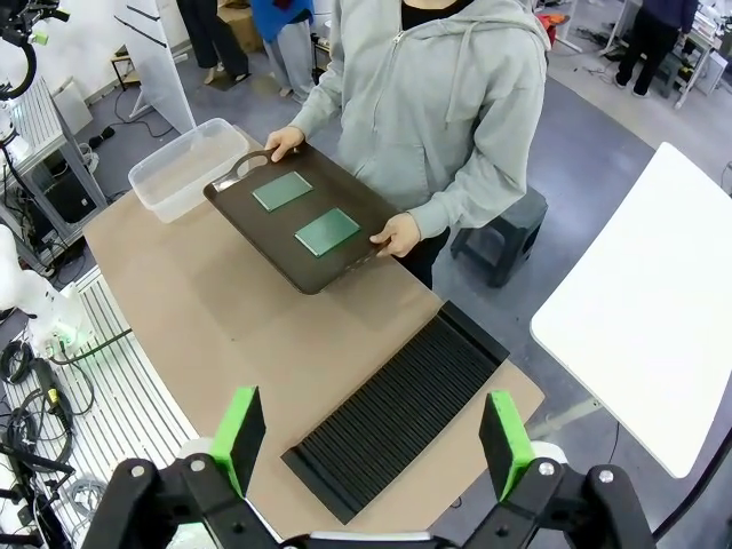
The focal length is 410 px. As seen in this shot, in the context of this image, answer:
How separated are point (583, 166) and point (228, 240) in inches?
94.80

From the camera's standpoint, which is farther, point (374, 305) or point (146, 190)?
point (146, 190)

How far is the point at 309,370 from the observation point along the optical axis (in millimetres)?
853

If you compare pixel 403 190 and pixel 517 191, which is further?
pixel 403 190

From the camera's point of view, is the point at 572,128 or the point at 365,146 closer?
the point at 365,146

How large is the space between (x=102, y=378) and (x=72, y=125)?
2.729 m

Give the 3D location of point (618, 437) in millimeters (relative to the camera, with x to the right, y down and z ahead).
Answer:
(1173, 721, 1585)

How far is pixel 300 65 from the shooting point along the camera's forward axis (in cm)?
234.9

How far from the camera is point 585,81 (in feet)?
9.761

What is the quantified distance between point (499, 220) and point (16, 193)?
2612mm

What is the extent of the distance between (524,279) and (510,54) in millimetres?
1557

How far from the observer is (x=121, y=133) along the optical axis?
2547 mm

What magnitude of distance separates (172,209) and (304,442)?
2.182 feet

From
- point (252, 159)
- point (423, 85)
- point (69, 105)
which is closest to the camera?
point (423, 85)

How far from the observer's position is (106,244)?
0.999 m

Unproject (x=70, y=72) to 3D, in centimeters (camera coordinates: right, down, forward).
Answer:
(-242.8, -172.3, 243.6)

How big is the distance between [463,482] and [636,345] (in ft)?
1.845

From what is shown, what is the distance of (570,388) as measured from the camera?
1.723 m

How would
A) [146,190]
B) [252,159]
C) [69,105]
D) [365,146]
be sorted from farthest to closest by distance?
[69,105] → [146,190] → [252,159] → [365,146]

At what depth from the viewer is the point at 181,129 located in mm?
2371

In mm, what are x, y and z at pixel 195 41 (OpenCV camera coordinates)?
(-1234, -1734, 2439)

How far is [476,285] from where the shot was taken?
1.994m

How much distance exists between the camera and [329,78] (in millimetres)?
935
